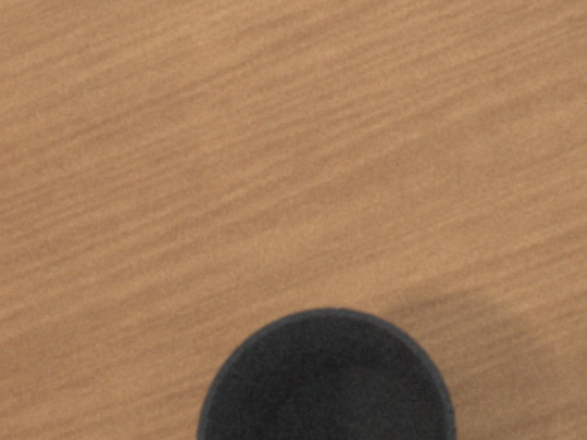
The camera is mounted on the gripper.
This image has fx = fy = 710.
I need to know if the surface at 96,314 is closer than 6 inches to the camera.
No.
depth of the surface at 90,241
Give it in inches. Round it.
14 inches.
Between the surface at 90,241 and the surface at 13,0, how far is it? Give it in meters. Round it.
0.18 meters.
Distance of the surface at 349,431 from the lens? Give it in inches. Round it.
12 inches.
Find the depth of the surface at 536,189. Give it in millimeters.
326 millimeters.
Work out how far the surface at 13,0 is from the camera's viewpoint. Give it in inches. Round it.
18 inches.
